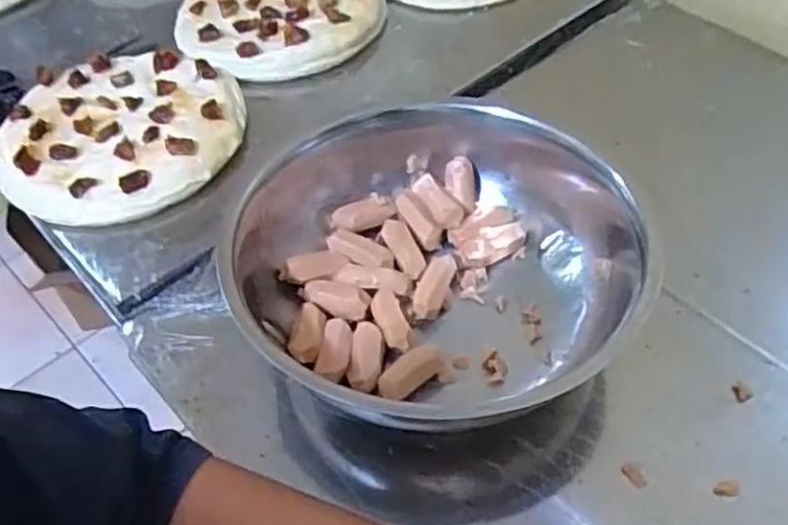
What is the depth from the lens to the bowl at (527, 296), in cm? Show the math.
Edges: (217, 266), (661, 266)
True size across the view ≈ 29.6 cm
Size in pixels = 661 - 217 = 444 px
Focal length ≈ 730 px
Depth = focal length * true size / size in pixels = 730 * 29.6 / 444 = 48.7 cm
